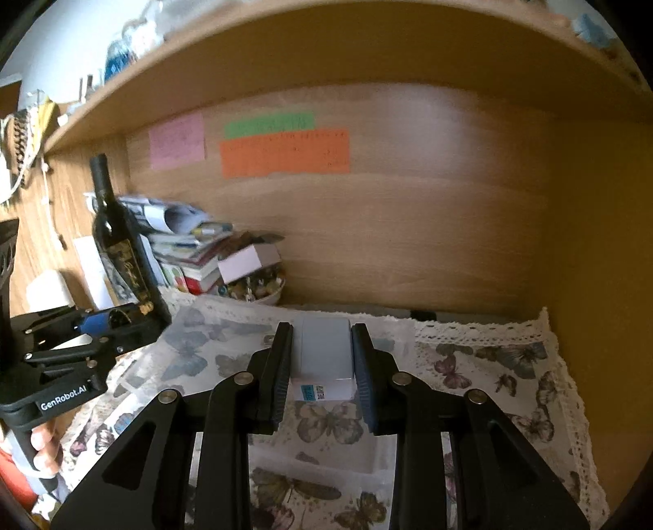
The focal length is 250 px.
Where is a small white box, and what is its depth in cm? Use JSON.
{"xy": [252, 258], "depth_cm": 33.8}
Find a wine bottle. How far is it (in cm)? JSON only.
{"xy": [116, 236], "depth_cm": 25.1}
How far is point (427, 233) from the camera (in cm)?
33.0
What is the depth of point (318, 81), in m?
0.25
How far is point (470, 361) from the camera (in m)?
0.26
